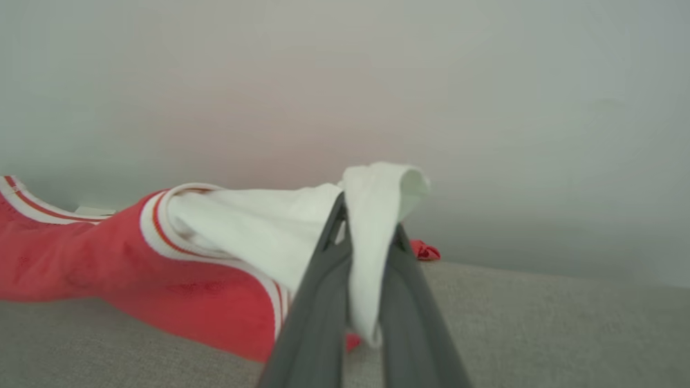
[request] Using depth, how far is the spot at pixel (314, 162) from the spot at pixel (85, 98) (mm)? Just the number.
[reply] 284
[request] Okay, the spot at pixel (492, 368) versus the spot at pixel (85, 98): which one's closer to the camera?
[reply] spot at pixel (492, 368)
[request] Determine the distance from the spot at pixel (398, 107) to the spot at pixel (119, 94). Give it in mm. Just the number.
[reply] 321
[request] How far are the spot at pixel (492, 368) and the spot at pixel (238, 176) from each other (mm)? Just the number.
[reply] 366
[request] Which is further off, the spot at pixel (398, 107) or the spot at pixel (314, 162)?
[reply] spot at pixel (314, 162)
